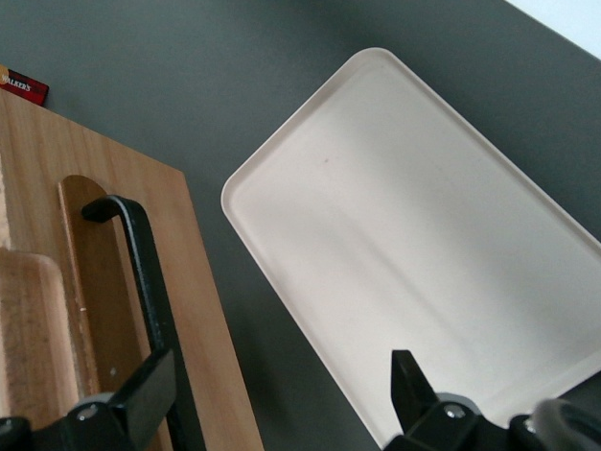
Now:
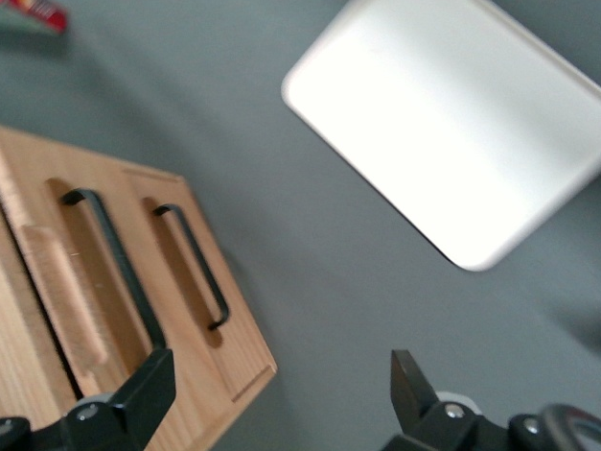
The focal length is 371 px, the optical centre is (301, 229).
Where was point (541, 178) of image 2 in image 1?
[547, 379]
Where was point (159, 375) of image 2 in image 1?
on the gripper
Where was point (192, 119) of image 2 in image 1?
hidden
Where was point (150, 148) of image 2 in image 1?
hidden
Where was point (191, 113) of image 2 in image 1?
hidden
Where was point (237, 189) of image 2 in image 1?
hidden
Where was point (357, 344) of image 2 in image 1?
out of view
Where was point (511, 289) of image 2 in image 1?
out of view
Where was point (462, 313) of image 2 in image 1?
out of view
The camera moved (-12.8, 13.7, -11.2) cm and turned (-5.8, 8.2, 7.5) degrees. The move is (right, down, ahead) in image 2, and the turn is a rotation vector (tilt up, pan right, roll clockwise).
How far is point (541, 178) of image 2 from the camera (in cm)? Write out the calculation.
Match in image 1: (547, 379)
Lens distortion: small
With the camera's turn undone = (547, 379) rotated by (5.8, -8.2, -7.5) degrees = (484, 301)
Disparity in y = 301 − 178 = 123 px
Pixels from centre = 301 − 229 = 72 px
Depth = (focal length × move down − pixels from centre × move ahead) ÷ disparity = (371 × 13.7 − 72 × (-11.2)) ÷ 123 = (5082.7 − (-806.4)) ÷ 123 = 5889.1 ÷ 123 = 47.9 cm
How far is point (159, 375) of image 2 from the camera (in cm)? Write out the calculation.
Match in image 1: it moves with the camera, so can't triangulate
Estimated depth ≈ 12.9 cm
